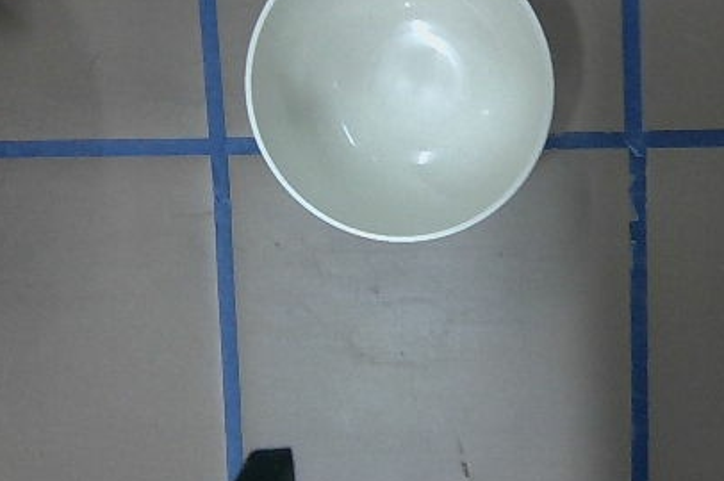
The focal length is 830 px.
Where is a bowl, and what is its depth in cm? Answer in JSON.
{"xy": [400, 72], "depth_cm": 46.5}
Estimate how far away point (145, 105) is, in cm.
47.7
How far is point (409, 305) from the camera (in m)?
0.483
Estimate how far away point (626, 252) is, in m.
0.472
